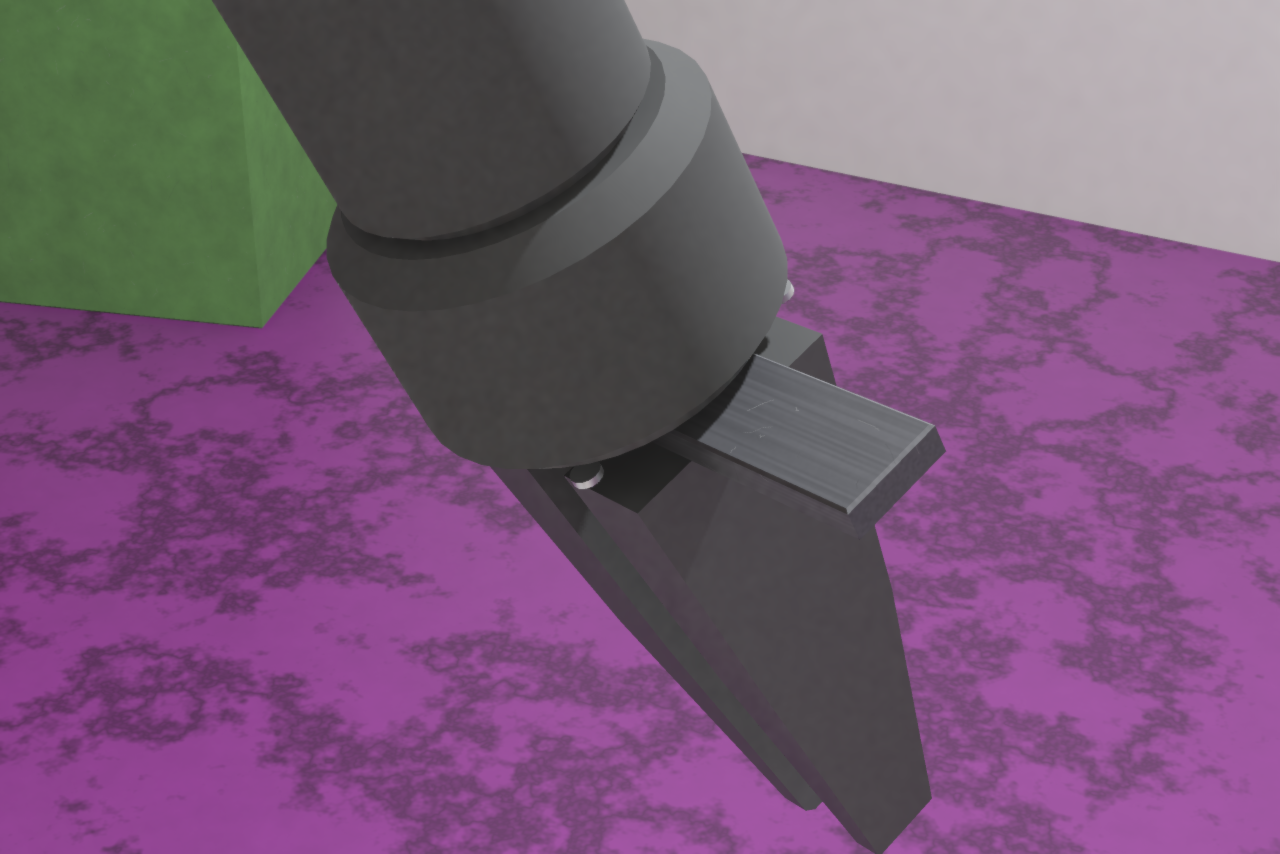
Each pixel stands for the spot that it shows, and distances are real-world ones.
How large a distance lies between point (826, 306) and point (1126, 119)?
582 mm

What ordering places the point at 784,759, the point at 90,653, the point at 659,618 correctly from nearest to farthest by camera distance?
the point at 659,618, the point at 784,759, the point at 90,653

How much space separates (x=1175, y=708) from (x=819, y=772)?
6.502 ft

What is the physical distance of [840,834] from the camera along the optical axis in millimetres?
2073

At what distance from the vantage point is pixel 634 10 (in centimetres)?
358.8

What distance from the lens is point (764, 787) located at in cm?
213.5

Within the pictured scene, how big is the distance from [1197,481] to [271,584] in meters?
1.152

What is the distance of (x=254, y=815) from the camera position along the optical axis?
6.866 feet

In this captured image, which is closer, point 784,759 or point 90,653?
point 784,759

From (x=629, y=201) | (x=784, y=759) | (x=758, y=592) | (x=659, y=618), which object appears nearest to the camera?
(x=629, y=201)

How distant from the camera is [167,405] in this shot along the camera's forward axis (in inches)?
111.08

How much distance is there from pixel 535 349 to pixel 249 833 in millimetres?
1862

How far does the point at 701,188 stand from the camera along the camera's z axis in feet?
0.956

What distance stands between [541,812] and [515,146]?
1.871m

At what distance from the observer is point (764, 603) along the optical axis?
1.094ft

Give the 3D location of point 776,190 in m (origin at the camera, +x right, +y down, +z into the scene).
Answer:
(0.223, -0.387, 3.467)

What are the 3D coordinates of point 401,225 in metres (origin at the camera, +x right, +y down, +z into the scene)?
(-0.032, -0.027, 0.286)

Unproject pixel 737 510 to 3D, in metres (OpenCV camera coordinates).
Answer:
(0.015, 0.013, 0.321)

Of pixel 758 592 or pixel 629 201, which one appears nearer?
pixel 629 201

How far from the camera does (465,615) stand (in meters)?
2.397

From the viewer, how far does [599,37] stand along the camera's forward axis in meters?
0.281
